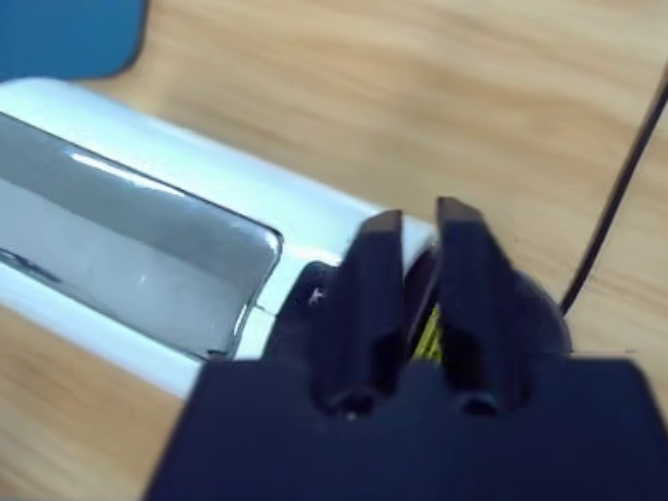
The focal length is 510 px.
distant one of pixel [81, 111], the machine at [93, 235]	Pixel [81, 111].
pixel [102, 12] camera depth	49.4 centimetres.
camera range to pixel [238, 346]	17.5 centimetres.
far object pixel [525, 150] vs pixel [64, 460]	Pixel [64, 460].
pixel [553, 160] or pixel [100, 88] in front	Pixel [553, 160].
